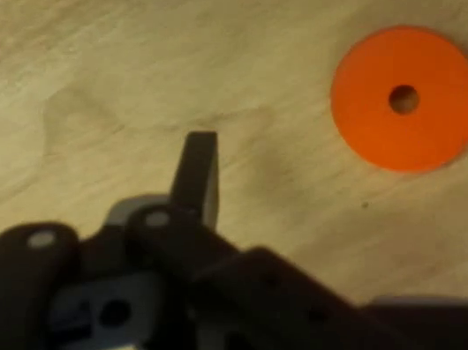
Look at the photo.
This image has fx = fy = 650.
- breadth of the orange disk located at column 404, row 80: 3.7 centimeters
